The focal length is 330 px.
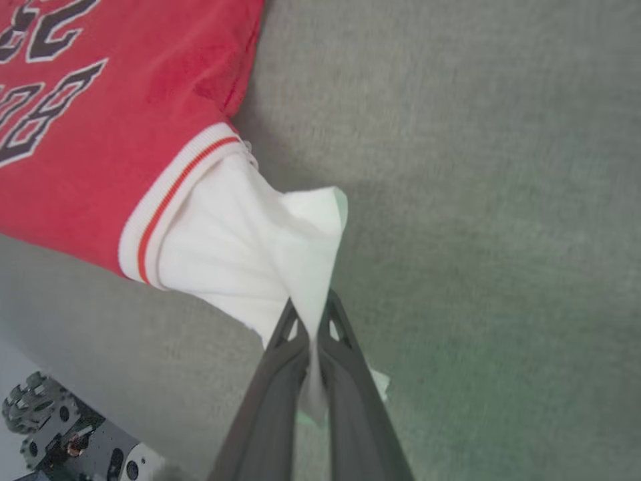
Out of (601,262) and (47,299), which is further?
(47,299)

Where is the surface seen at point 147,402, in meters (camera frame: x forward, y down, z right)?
(0.192, 0.100, -0.107)

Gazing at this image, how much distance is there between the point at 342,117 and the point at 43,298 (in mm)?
256

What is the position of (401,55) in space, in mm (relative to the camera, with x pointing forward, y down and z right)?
(161, -86, 38)

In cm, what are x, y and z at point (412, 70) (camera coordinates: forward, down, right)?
(15.8, -7.8, 4.2)

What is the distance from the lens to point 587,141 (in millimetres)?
131

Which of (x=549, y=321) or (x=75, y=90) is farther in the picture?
(x=75, y=90)

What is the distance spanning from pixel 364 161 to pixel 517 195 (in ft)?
0.216

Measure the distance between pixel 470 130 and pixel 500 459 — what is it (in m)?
0.136

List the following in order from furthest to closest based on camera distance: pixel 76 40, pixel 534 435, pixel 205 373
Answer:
1. pixel 76 40
2. pixel 205 373
3. pixel 534 435

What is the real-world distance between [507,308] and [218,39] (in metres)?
0.195

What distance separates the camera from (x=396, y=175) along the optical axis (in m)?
0.152

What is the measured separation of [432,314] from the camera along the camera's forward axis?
14.0 cm

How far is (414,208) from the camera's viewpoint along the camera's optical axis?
0.148 meters

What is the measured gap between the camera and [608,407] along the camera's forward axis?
0.116 meters

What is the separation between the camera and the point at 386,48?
0.538ft

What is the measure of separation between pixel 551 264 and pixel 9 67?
1.209ft

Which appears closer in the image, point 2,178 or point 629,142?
point 629,142

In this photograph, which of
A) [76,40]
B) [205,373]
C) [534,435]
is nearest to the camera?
[534,435]

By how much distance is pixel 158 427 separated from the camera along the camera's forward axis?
189 millimetres

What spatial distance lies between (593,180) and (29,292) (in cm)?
35.9

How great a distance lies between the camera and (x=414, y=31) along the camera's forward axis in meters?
0.161

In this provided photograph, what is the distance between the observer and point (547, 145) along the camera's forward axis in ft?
0.444
